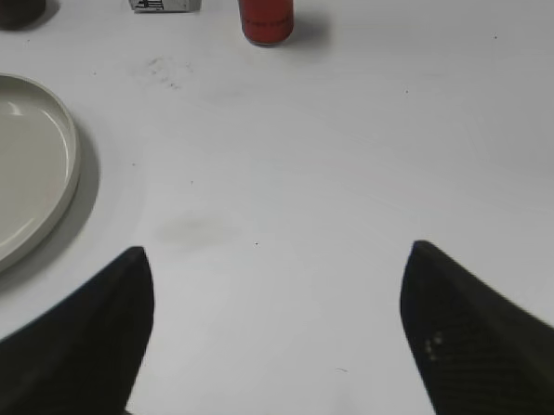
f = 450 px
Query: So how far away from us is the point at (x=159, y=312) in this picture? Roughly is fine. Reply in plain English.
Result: Somewhere near 345 mm.
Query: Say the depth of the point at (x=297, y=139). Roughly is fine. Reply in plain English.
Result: Close to 412 mm.
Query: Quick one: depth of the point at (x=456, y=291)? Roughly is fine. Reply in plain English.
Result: Roughly 93 mm.
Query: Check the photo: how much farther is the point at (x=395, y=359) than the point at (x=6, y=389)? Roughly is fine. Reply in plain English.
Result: Looks like 258 mm.
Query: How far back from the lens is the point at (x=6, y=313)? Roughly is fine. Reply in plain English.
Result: 348 mm from the camera.
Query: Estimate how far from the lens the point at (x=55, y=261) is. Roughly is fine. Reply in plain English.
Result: Roughly 366 mm from the viewpoint.
